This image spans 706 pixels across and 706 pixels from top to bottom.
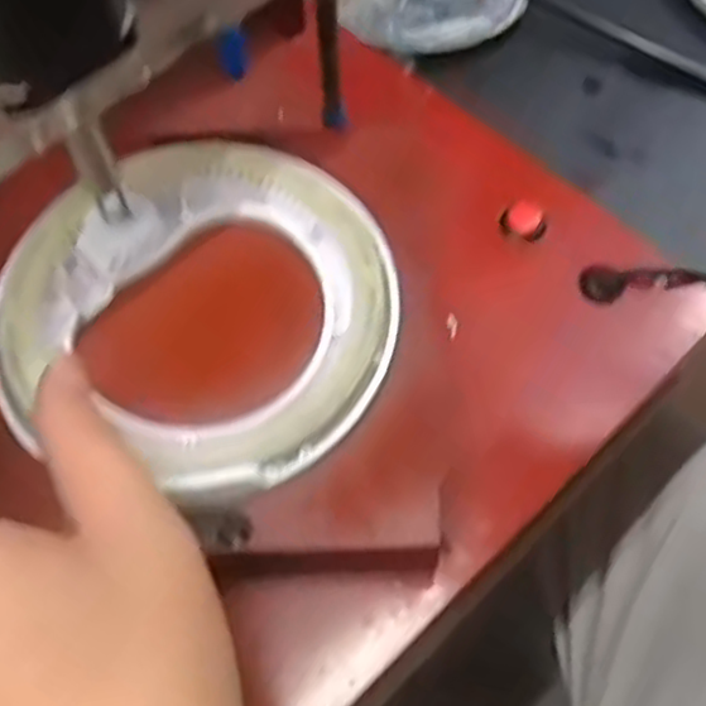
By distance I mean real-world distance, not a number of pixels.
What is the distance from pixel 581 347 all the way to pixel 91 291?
0.181 m

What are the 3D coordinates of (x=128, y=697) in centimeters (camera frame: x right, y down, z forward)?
(-4.7, 7.3, 18.5)

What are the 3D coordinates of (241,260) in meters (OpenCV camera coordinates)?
(-0.039, -0.032, 0.305)

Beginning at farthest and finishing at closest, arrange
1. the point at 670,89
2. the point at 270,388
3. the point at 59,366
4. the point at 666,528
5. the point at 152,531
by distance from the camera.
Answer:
the point at 666,528, the point at 670,89, the point at 270,388, the point at 59,366, the point at 152,531

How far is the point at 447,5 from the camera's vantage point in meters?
0.465

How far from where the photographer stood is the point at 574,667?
0.535m

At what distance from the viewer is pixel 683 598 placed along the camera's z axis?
20.16 inches

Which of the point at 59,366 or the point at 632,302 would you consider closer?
the point at 59,366

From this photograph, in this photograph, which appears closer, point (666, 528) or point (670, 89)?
point (670, 89)

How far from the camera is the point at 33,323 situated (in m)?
0.290

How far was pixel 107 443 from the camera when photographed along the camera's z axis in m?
0.236

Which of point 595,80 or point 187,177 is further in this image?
point 595,80

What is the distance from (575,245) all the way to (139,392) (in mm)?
176

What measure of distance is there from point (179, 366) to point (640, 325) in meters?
0.174

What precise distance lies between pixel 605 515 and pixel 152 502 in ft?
1.304

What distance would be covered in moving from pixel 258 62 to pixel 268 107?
0.023 meters

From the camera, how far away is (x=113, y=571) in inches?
8.01

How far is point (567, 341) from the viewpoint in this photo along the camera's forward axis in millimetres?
334

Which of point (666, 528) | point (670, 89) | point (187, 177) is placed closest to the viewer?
point (187, 177)

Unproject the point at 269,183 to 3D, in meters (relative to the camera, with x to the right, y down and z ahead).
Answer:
(-0.030, -0.060, 0.311)

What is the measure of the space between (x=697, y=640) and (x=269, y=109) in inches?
14.74

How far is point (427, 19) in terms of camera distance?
461mm

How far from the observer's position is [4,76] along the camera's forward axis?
0.211 metres
